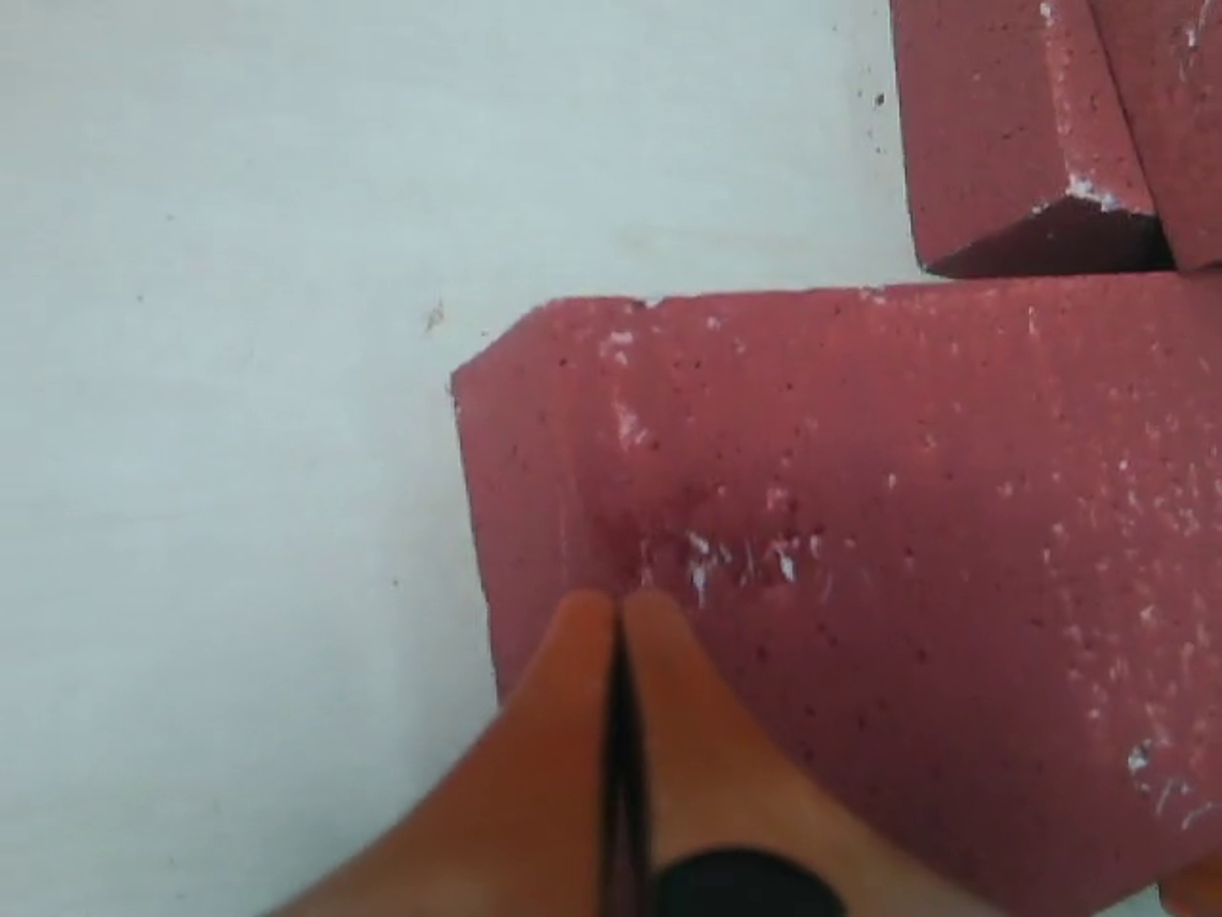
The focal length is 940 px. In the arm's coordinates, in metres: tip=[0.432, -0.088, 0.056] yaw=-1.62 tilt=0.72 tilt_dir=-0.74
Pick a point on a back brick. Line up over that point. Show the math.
Back brick: at (1011, 134)
Where the gripper would land: (441, 637)
Offset right in the image: about 0.127 m
Offset up in the image: about 0.118 m
Image right, in the arm's axes = (cos(yaw), sin(yaw)) = (cos(-1.62), sin(-1.62)) = (-0.049, -0.999)
Image up, in the arm's axes = (-sin(yaw), cos(yaw)) = (0.999, -0.049)
Move = offset right * image right + offset up * image up = 0.127 * (-0.049, -0.999) + 0.118 * (0.999, -0.049) = (0.112, -0.133) m
Target = tip + move = (0.432, -0.088) + (0.112, -0.133) = (0.544, -0.221) m
Distance to move = sqrt(0.112^2 + (-0.133)^2) = 0.174 m
Lined up to begin with (within 0.02 m)? 0.174 >= 0.02, so no
